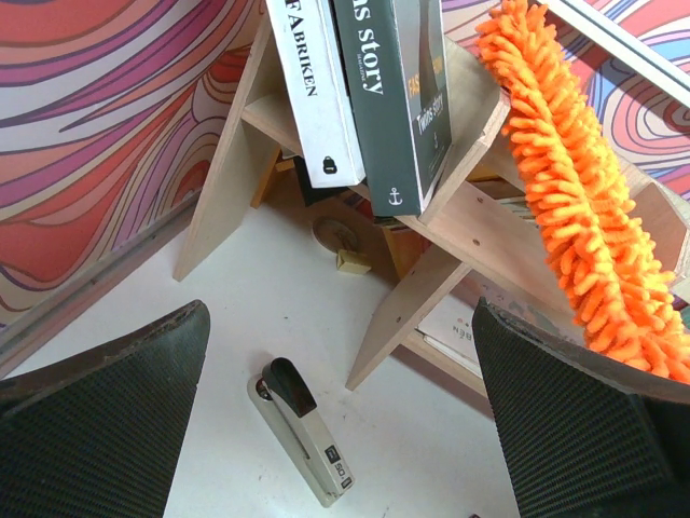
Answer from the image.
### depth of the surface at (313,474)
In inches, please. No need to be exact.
17 in

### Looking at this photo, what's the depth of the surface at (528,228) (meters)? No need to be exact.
0.49 m

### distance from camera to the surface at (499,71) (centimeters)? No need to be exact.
37 cm

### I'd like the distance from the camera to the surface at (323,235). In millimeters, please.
708 mm

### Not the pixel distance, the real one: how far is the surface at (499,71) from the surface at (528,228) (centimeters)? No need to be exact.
19 cm

